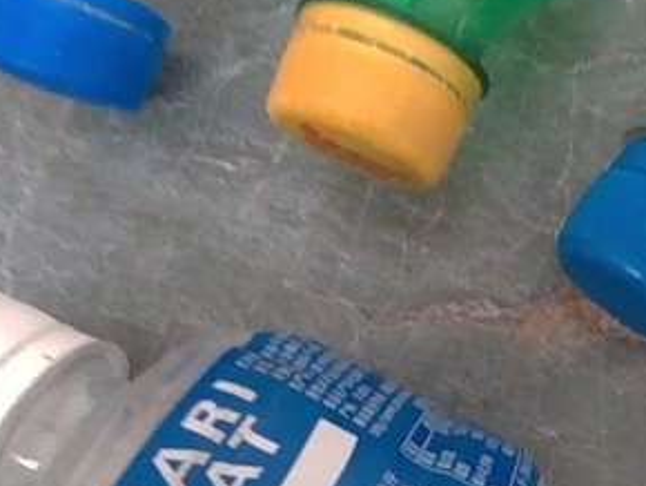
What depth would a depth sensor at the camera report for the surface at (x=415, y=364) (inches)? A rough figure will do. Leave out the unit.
6
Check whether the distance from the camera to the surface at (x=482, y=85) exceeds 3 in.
yes
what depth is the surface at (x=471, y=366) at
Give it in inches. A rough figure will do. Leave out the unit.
6
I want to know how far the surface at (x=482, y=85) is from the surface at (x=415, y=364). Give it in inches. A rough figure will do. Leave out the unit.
2
